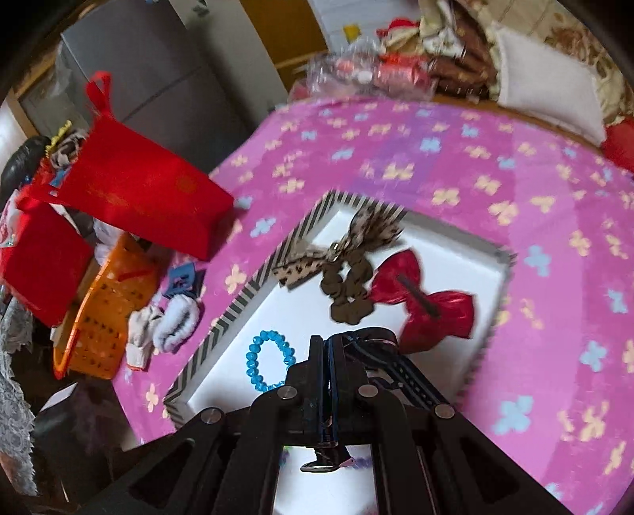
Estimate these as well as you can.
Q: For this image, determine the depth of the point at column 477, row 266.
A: The depth is 211 millimeters.
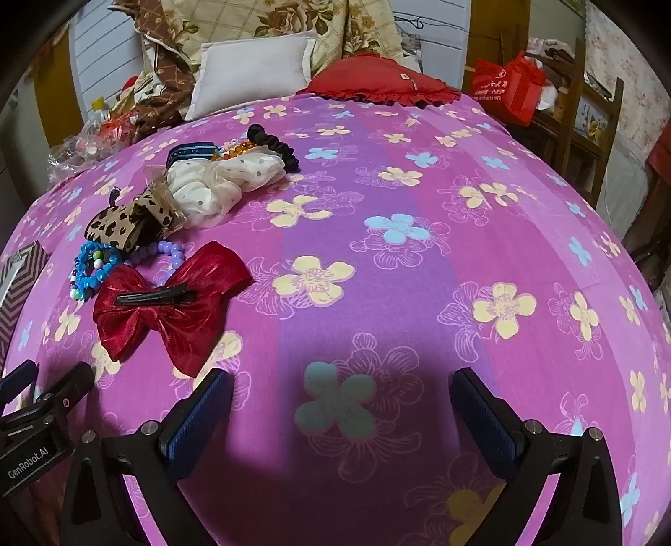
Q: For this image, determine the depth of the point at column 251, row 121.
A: The depth is 354 millimeters.
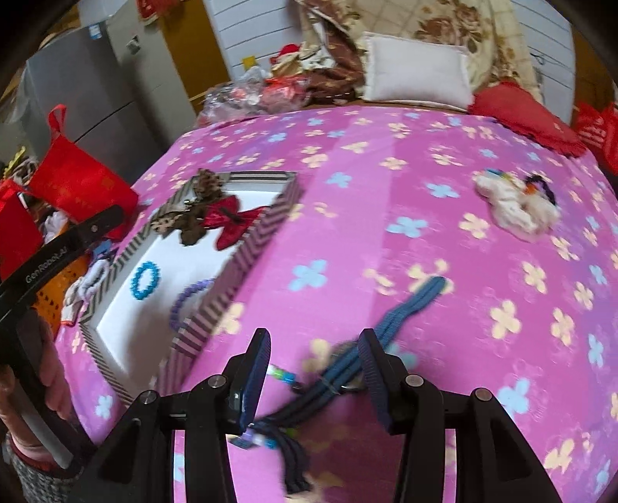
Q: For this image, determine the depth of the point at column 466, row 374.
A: The depth is 138 millimeters.
